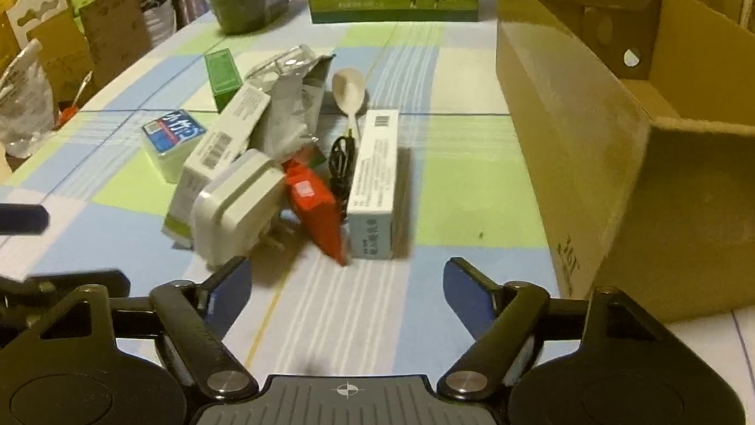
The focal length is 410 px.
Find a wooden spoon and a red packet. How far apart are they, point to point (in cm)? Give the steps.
Wooden spoon: at (351, 92), depth ~ 42.1 cm
Red packet: at (318, 212), depth ~ 23.7 cm
Gap across the image ~ 10.6 cm
Depth gap = 42.1 - 23.7 = 18.4 cm
Total distance = sqrt(gap across the image**2 + depth gap**2) = sqrt(10.6**2 + 18.4**2) = 21.2 cm
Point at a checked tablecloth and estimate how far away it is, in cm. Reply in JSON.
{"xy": [457, 117], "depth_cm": 38.2}
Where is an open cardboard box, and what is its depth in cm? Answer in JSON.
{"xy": [593, 128], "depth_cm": 16.2}
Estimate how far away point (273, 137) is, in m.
0.301
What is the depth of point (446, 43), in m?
0.536
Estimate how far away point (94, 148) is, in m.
0.414
